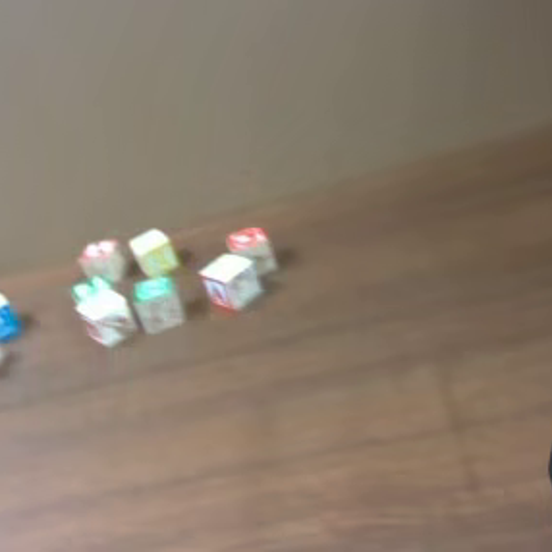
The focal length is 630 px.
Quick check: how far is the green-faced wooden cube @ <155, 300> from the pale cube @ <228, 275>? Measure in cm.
6.0 cm.
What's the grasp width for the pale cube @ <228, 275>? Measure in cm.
4.1 cm.
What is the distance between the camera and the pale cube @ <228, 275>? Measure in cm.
47.3 cm.
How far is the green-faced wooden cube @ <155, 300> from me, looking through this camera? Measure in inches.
18.8 in.
